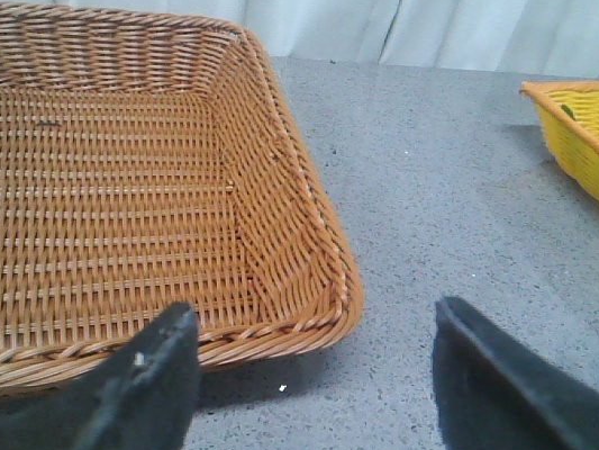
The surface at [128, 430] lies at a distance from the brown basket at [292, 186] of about 25.8 cm.
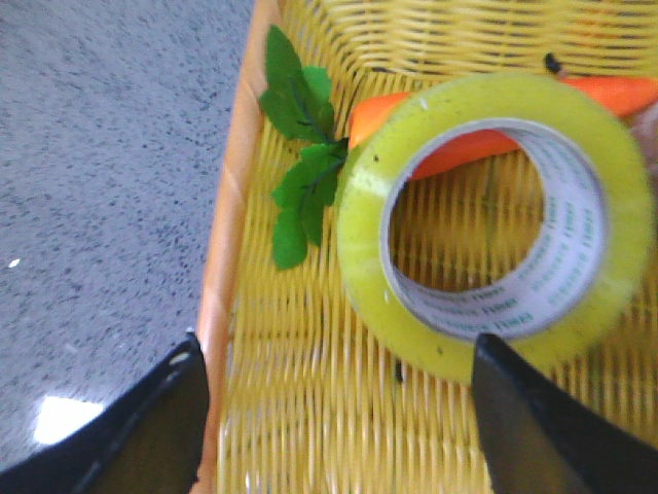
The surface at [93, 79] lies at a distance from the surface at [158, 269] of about 12.4 cm.
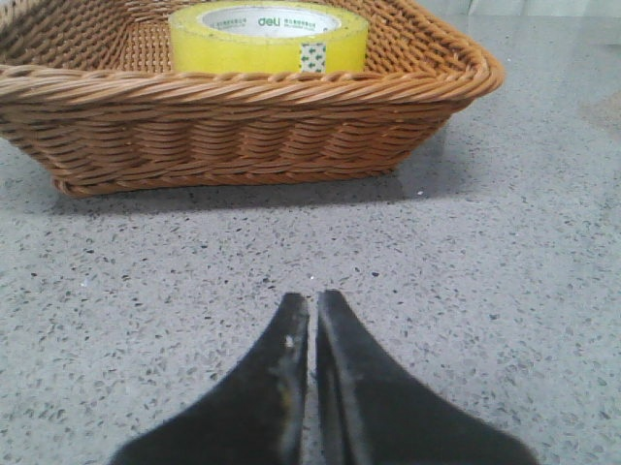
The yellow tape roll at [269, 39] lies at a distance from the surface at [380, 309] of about 13.7 cm.
